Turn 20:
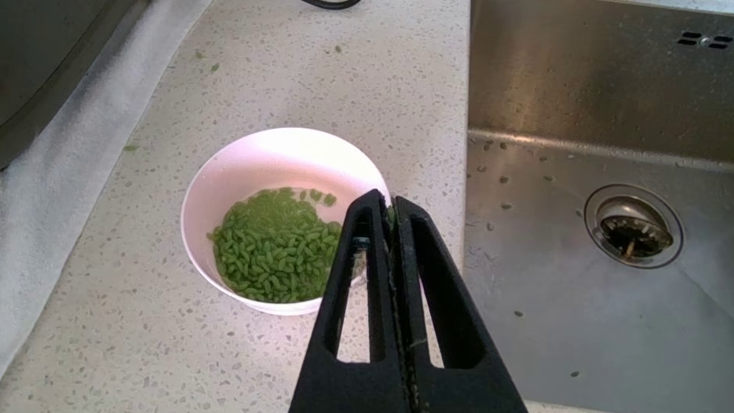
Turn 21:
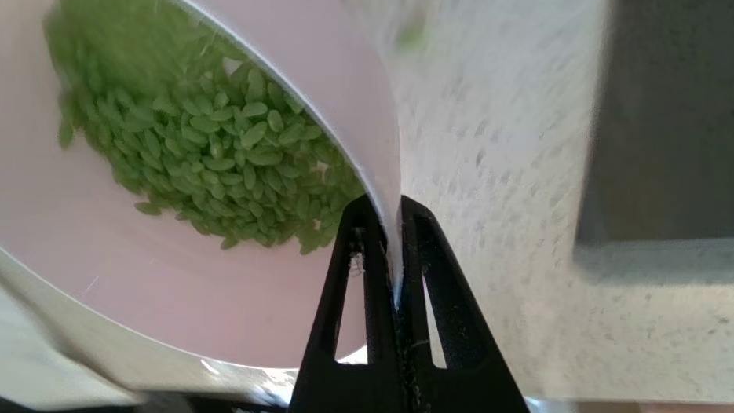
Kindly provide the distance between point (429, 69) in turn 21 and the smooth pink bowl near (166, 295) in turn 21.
12.0cm.
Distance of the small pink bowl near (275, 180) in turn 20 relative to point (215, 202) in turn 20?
4.1cm.
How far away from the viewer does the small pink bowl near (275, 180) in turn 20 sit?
31.7cm.
